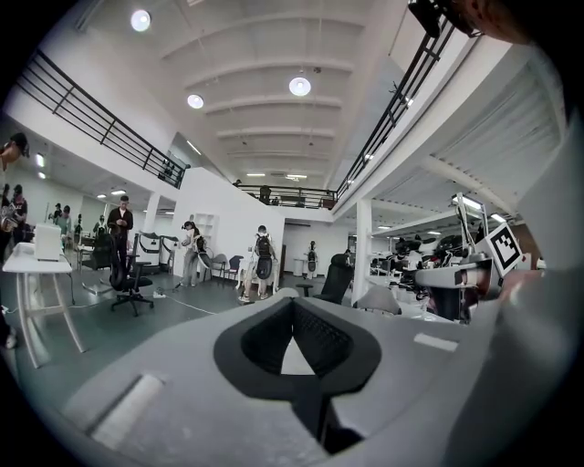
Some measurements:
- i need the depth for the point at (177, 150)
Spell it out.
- Five hundred six centimetres.
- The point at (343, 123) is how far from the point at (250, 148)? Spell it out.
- Four hundred eighty-two centimetres.
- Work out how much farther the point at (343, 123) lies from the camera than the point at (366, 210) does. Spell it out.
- One hundred thirty-five centimetres.
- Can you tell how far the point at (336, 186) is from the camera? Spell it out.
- Eight hundred twenty-three centimetres.
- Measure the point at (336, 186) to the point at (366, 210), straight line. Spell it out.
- Five hundred ninety-seven centimetres.
